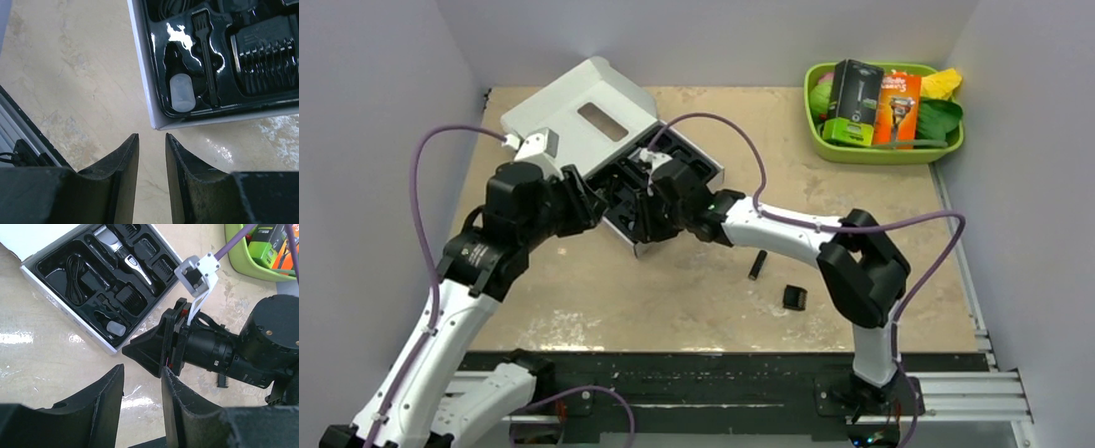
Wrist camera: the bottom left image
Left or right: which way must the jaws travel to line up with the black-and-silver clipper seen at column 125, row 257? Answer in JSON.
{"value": "left"}
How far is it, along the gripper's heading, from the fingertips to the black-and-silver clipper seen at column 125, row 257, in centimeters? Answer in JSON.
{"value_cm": 29.6}
